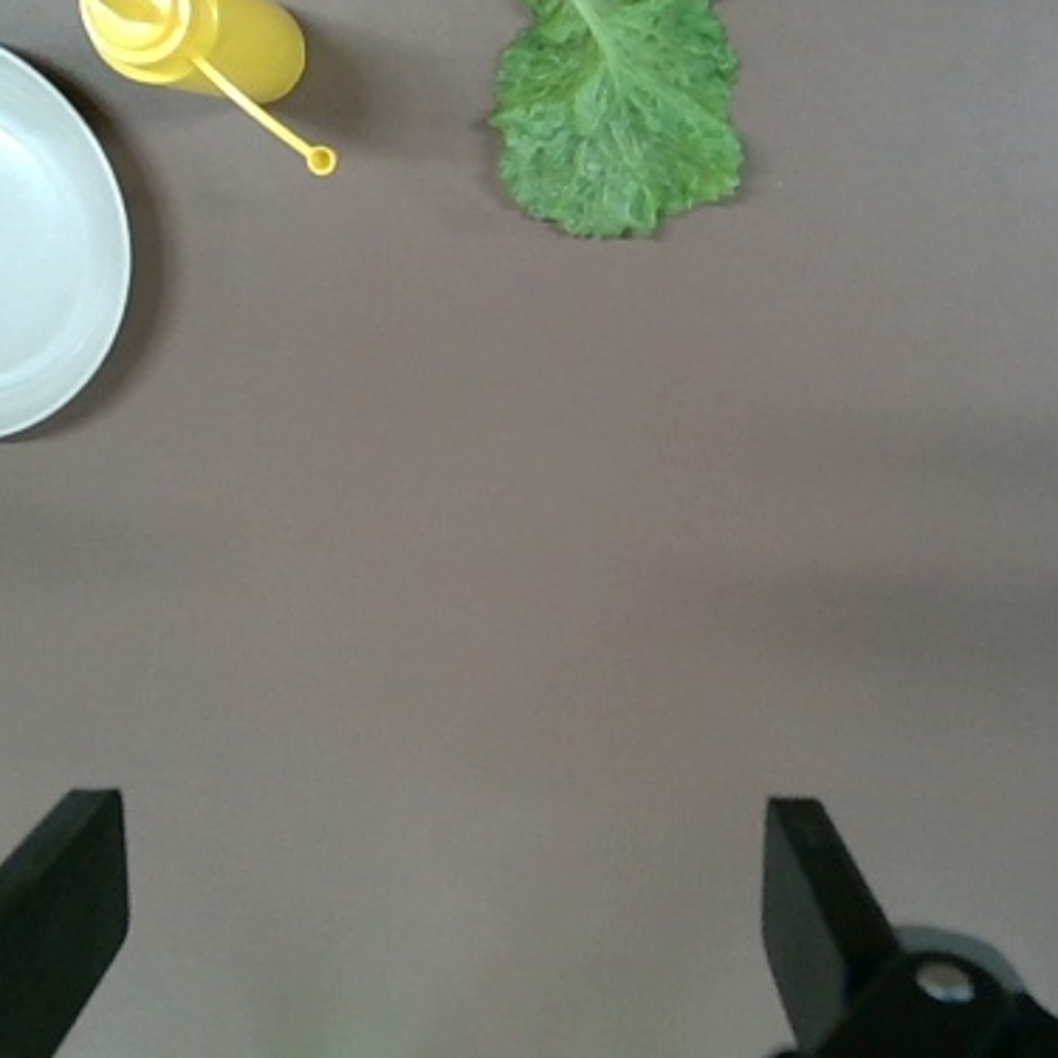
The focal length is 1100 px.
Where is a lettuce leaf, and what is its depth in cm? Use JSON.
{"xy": [616, 83], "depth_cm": 48.4}
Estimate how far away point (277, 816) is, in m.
0.607
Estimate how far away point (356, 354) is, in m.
0.541
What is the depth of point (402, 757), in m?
0.594
